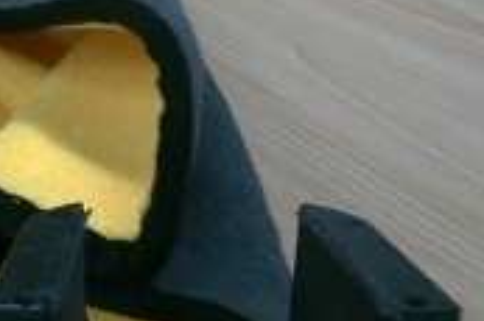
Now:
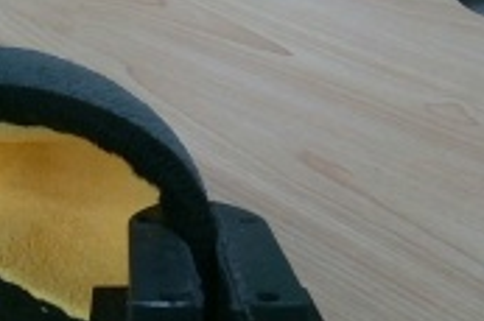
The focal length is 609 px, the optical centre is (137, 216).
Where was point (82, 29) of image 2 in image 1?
out of view
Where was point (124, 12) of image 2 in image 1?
out of view
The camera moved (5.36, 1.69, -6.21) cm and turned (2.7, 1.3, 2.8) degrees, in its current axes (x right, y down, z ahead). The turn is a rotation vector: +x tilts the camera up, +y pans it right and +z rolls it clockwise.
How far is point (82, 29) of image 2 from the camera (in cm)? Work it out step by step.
In image 1: out of view, so can't triangulate
Depth: about 29.9 cm
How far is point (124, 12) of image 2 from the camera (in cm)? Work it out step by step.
In image 1: out of view, so can't triangulate
Depth: about 30.6 cm
